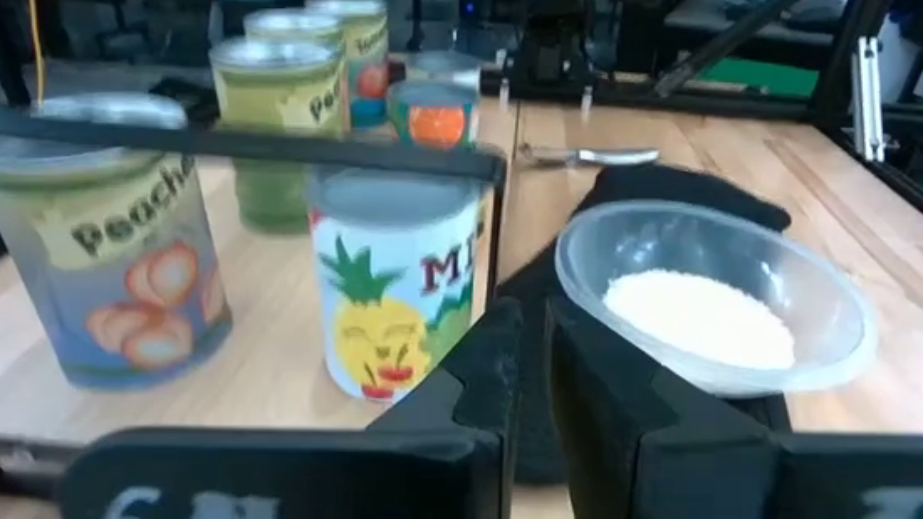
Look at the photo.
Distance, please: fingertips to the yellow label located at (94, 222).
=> 15.6 centimeters
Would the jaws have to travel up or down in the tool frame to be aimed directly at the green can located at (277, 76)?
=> up
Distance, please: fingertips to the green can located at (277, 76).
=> 22.0 centimeters
